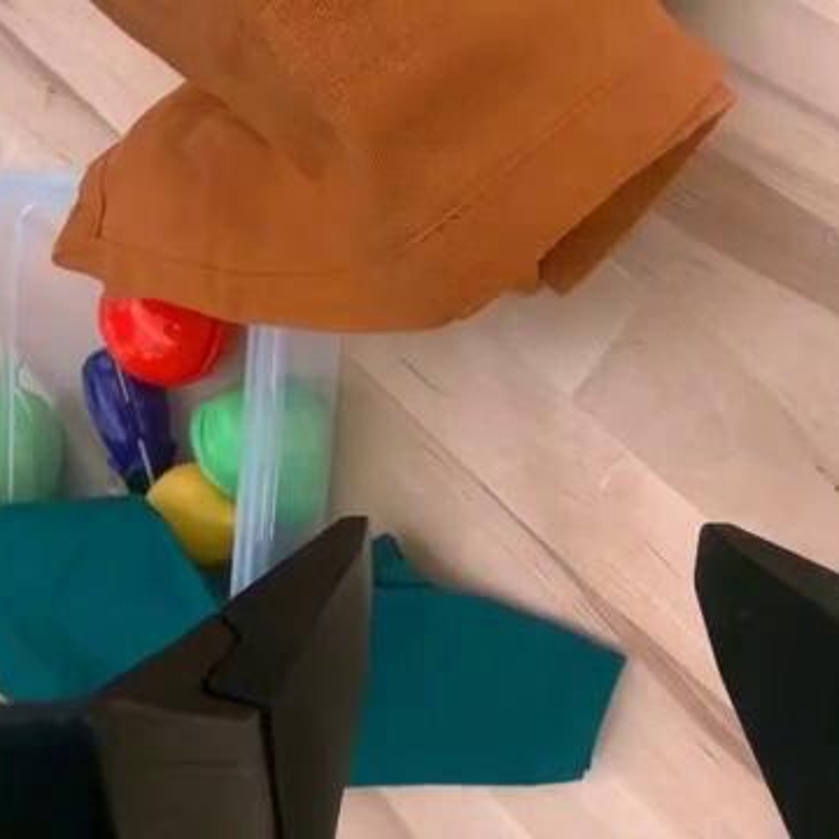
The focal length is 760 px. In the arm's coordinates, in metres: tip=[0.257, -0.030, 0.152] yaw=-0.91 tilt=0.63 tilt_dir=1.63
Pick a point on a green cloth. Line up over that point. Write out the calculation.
Green cloth: at (75, 574)
Going straight down, the gripper lands at: (746, 477)
Offset right in the image ≈ -0.228 m
Offset up in the image ≈ -0.041 m
Image right, in the arm's axes = (cos(yaw), sin(yaw)) = (cos(-0.91), sin(-0.91)) = (0.614, -0.790)
Image up, in the arm's axes = (-sin(yaw), cos(yaw)) = (0.790, 0.614)
Move = offset right * image right + offset up * image up = -0.228 * (0.614, -0.790) + (-0.041) * (0.790, 0.614) = (-0.172, 0.155) m
New position = tip + move = (0.257, -0.030) + (-0.172, 0.155) = (0.085, 0.125) m
Length of the move = sqrt((-0.172)^2 + 0.155^2) = 0.232 m
Lined up before moving (within 0.02 m)? 0.232 >= 0.02, so no
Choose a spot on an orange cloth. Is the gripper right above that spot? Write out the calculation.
Orange cloth: at (406, 154)
Going straight down, the gripper lands at: (746, 477)
Offset right in the image ≈ -0.015 m
Offset up in the image ≈ 0.057 m
Image right, in the arm's axes = (cos(yaw), sin(yaw)) = (cos(-0.91), sin(-0.91)) = (0.614, -0.790)
Image up, in the arm's axes = (-sin(yaw), cos(yaw)) = (0.790, 0.614)
Move = offset right * image right + offset up * image up = -0.015 * (0.614, -0.790) + 0.057 * (0.790, 0.614) = (0.036, 0.047) m
New position = tip + move = (0.257, -0.030) + (0.036, 0.047) = (0.293, 0.017) m
Length of the move = sqrt(0.036^2 + 0.047^2) = 0.059 m
Lined up (within 0.02 m)? 0.059 >= 0.02, so no
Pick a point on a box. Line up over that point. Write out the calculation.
Box: at (29, 301)
Going straight down, the gripper lands at: (746, 477)
Offset right in the image ≈ -0.294 m
Offset up in the image ≈ 0.071 m
Image right, in the arm's axes = (cos(yaw), sin(yaw)) = (cos(-0.91), sin(-0.91)) = (0.614, -0.790)
Image up, in the arm's axes = (-sin(yaw), cos(yaw)) = (0.790, 0.614)
Move = offset right * image right + offset up * image up = -0.294 * (0.614, -0.790) + 0.071 * (0.790, 0.614) = (-0.124, 0.276) m
New position = tip + move = (0.257, -0.030) + (-0.124, 0.276) = (0.133, 0.246) m
Length of the move = sqrt((-0.124)^2 + 0.276^2) = 0.303 m
Lined up before moving (within 0.02 m)? 0.303 >= 0.02, so no
